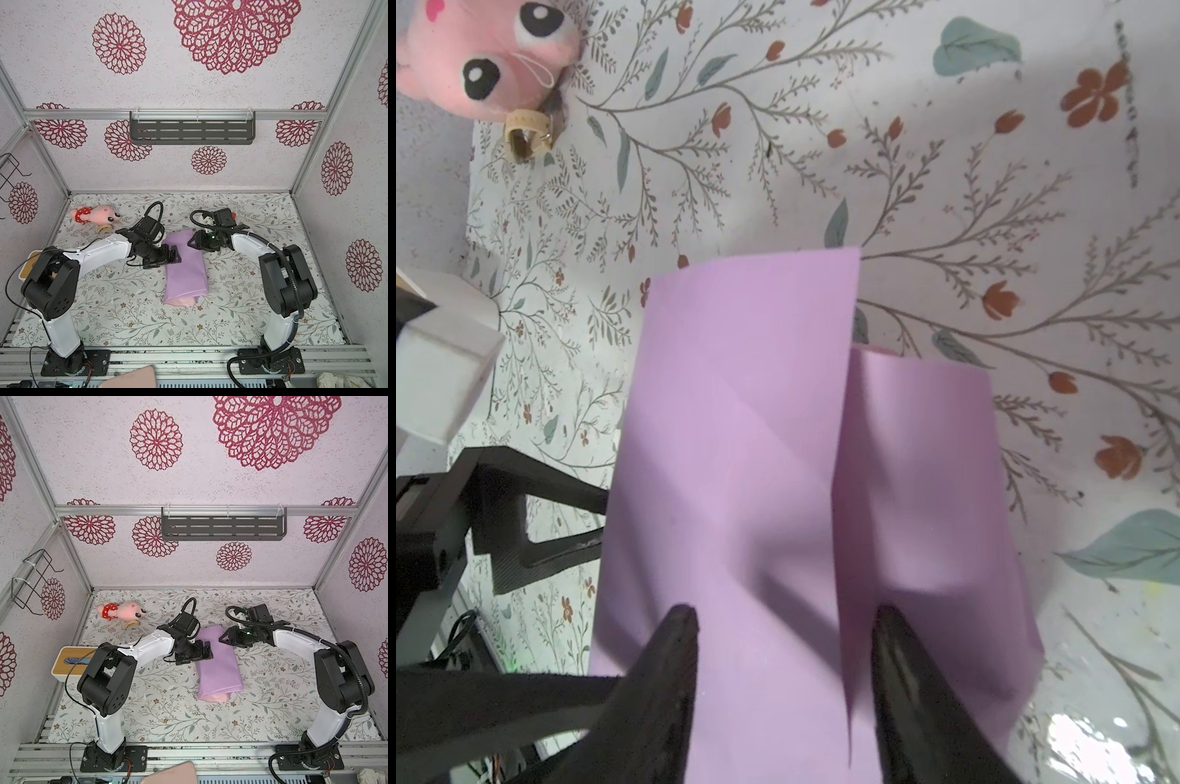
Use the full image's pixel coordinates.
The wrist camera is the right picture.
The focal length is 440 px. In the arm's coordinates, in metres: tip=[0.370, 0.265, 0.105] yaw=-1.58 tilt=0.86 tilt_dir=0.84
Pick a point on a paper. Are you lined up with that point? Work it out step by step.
Paper: at (746, 442)
Going straight down, the gripper lands at: (794, 623)
Gap right in the image ~ -0.009 m
Gap up in the image ~ 0.037 m
Image right, in the arm's axes = (cos(yaw), sin(yaw)) = (cos(-1.58), sin(-1.58)) = (-0.009, -1.000)
Image up, in the arm's axes = (-sin(yaw), cos(yaw)) = (1.000, -0.009)
Move = gap right * image right + gap up * image up = -0.009 * (-0.009, -1.000) + 0.037 * (1.000, -0.009) = (0.037, 0.009) m
Target = tip + move = (0.370, 0.265) + (0.037, 0.009) = (0.407, 0.274) m
Length of the move = sqrt(0.037**2 + 0.009**2) = 0.038 m
Lined up (within 0.02 m)? 0.038 >= 0.02, so no
